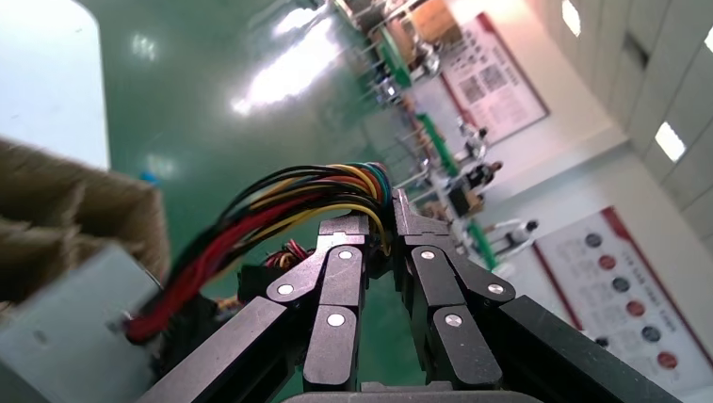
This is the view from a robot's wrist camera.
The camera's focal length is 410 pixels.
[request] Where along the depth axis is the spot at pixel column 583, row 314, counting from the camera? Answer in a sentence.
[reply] The spot at pixel column 583, row 314 sits about 786 cm away.
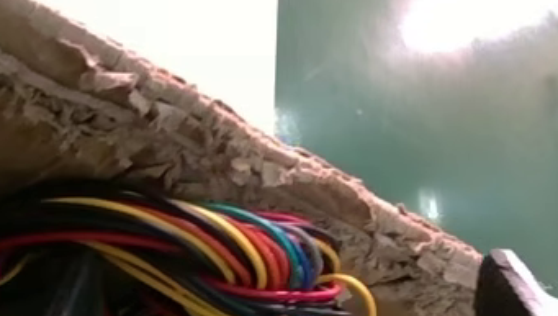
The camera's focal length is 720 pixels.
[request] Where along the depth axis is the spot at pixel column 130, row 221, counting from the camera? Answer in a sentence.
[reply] The spot at pixel column 130, row 221 sits about 16 cm away.
